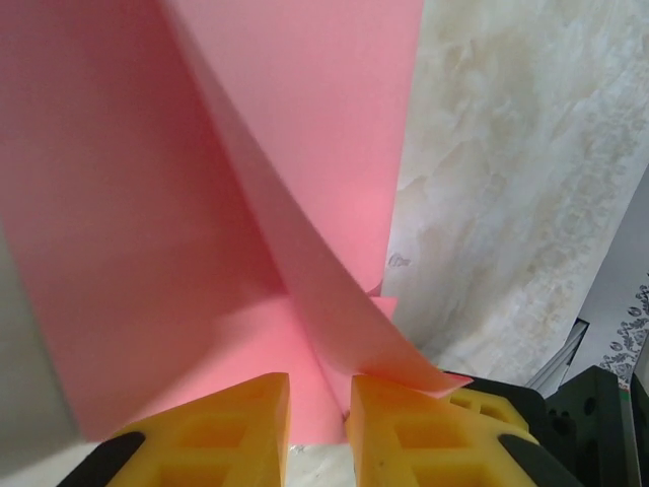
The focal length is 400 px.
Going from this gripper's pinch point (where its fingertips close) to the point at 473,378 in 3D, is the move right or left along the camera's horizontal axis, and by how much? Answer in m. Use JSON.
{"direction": "right", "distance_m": 0.054}

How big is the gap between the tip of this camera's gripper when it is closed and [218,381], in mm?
27

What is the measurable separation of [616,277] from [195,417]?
2.141ft

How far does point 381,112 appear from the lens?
104mm

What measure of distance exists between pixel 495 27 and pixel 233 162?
10.3 centimetres

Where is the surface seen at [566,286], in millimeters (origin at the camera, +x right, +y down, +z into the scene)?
(232, 37, 370)

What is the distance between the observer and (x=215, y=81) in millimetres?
71

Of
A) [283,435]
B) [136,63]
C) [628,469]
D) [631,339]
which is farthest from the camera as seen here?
[631,339]

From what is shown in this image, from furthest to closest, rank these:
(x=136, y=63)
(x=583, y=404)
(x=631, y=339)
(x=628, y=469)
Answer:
(x=631, y=339) > (x=583, y=404) > (x=628, y=469) > (x=136, y=63)

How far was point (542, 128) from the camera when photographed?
0.185 metres

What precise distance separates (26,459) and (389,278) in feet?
0.361

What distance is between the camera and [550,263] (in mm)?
293

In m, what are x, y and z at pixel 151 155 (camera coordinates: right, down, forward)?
(-0.029, -0.016, 0.069)

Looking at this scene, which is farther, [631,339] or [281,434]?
[631,339]

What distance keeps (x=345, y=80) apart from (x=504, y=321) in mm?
232

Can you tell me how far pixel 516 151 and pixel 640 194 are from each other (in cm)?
47.6

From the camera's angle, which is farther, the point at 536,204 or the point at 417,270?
the point at 536,204

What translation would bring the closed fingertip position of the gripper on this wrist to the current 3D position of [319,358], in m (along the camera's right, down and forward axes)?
(0.000, 0.000, 0.029)

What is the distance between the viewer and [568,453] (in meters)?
0.122

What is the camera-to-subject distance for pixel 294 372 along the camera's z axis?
0.120 metres

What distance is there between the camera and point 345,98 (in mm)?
94

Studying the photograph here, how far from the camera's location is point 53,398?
75 millimetres

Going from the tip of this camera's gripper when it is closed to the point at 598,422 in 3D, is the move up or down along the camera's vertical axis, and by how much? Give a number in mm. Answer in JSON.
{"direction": "down", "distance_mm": 22}

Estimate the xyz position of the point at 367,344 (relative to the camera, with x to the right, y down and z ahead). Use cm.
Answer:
(1.2, 2.3, 9.6)

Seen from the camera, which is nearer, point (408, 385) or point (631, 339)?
point (408, 385)

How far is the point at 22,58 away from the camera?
0.053 metres
